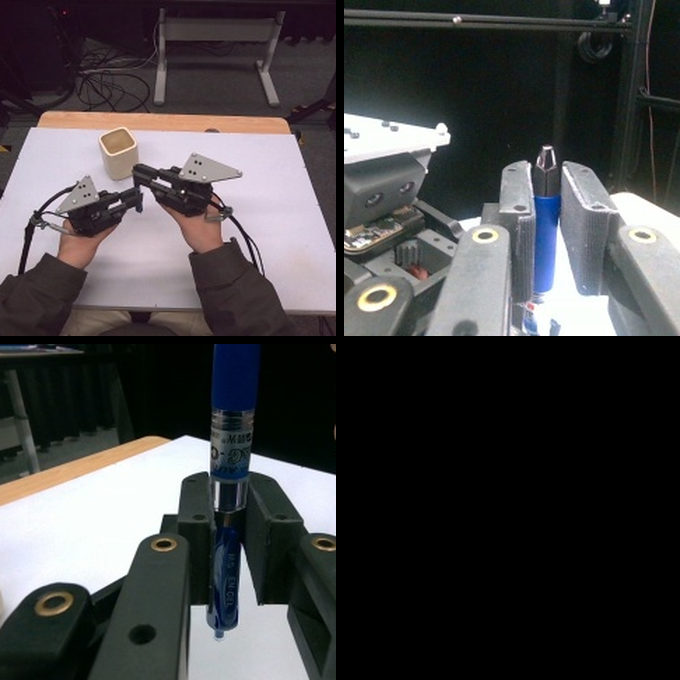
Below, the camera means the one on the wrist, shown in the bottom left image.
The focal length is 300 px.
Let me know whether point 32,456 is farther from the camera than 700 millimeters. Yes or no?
Yes
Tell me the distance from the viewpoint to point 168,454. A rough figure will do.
55 centimeters
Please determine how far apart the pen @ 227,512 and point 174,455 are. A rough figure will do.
46 centimeters
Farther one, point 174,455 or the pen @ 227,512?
Point 174,455
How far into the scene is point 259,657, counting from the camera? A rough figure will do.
21 centimeters
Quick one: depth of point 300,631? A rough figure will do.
7 centimeters
